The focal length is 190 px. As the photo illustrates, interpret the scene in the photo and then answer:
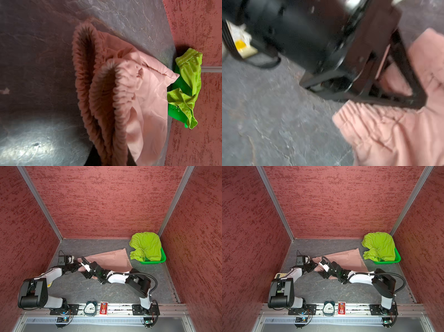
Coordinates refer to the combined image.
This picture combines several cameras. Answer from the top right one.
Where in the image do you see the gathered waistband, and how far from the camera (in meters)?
(371, 112), 0.151 meters

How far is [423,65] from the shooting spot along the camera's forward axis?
0.573 ft

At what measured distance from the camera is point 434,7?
34.9 cm

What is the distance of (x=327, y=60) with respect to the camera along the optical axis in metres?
0.125

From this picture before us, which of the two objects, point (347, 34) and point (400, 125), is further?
point (400, 125)

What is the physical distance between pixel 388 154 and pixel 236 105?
0.254m

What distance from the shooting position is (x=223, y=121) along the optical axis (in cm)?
30.7

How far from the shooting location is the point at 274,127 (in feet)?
0.924

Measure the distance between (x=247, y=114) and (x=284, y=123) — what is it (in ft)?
0.205

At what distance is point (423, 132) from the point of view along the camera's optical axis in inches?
6.26

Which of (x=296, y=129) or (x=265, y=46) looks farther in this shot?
(x=296, y=129)

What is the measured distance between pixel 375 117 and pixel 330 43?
2.64 inches

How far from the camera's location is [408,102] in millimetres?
156

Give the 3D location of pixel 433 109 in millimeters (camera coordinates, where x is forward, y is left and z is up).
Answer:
(165, -95, -23)

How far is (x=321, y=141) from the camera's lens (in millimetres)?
253

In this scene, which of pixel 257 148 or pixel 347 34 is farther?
pixel 257 148

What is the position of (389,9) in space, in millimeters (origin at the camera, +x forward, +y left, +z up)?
(115, -36, 44)

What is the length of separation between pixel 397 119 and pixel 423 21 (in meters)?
0.258
